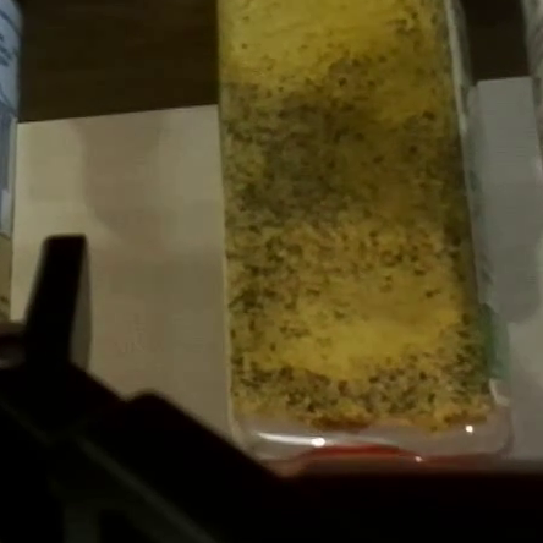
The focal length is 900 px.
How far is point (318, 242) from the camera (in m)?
0.19
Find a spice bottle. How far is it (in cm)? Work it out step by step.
Pixel: (346, 163)
Endpoints: (224, 221), (472, 192)
Span in pixels = √((472 - 224)² + (221 - 192)²) = 250 px
Real span ≈ 5.4 cm
Depth = focal length · real span / span in pixels = 900 · 5.4 / 250 = 19.4 cm
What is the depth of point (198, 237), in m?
0.42
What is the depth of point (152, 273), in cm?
42.1
